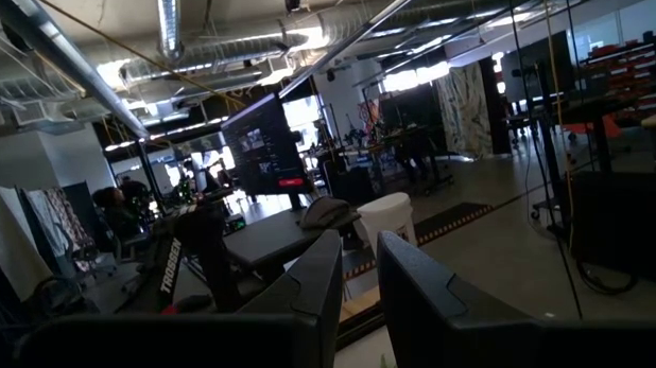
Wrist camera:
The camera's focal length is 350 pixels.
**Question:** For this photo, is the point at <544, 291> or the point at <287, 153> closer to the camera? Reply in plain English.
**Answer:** Of the point at <287, 153> and the point at <544, 291>, the one nearer the lens is the point at <287, 153>.

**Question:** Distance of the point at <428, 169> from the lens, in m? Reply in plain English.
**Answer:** The distance from the camera to the point at <428, 169> is 5.12 metres.

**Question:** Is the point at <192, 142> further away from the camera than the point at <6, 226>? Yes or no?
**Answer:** Yes.

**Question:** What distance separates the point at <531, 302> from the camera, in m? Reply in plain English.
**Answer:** From the lens, the point at <531, 302> is about 2.03 metres away.

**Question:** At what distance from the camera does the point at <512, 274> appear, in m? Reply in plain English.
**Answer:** Seen from the camera, the point at <512, 274> lies at a depth of 2.36 metres.

